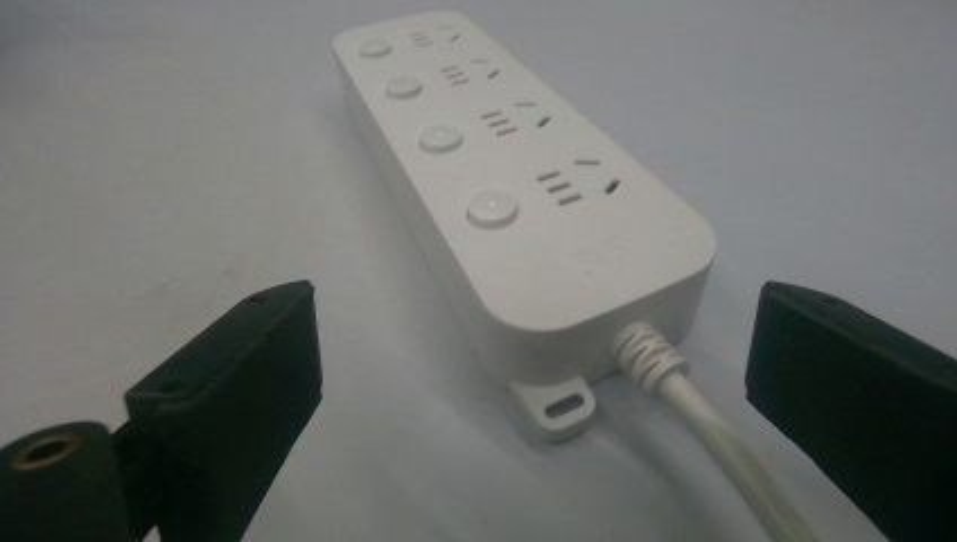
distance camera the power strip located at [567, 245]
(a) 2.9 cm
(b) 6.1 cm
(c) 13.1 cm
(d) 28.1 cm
c
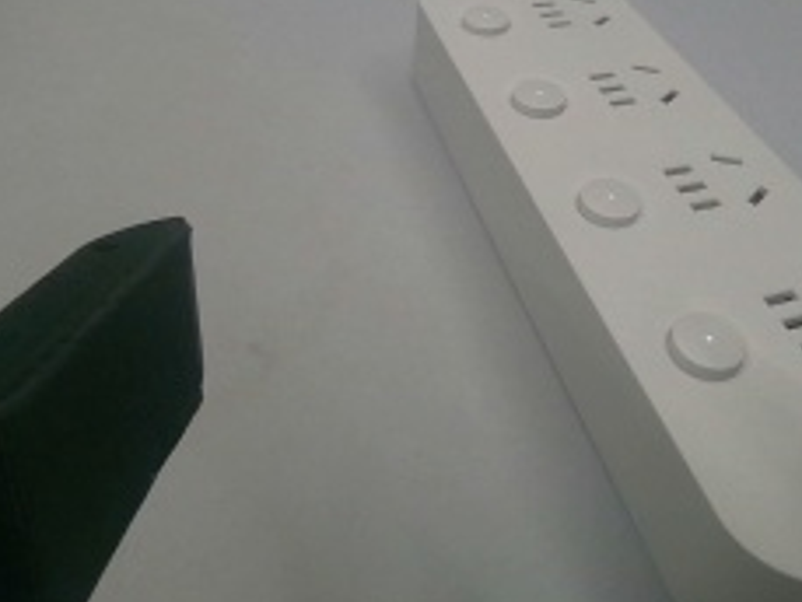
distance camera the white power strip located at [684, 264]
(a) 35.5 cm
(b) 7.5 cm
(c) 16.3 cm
c
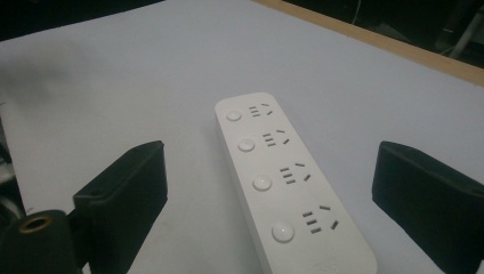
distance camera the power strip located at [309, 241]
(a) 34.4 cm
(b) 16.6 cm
b
